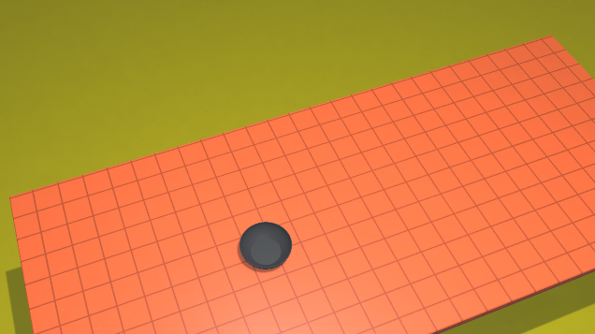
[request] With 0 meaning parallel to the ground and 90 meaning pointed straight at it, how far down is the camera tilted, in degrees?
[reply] 53°
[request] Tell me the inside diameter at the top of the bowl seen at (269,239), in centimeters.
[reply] 10.0 centimeters
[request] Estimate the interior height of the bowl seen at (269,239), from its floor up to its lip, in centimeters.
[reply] 2.8 centimeters
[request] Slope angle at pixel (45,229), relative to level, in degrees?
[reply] 0°
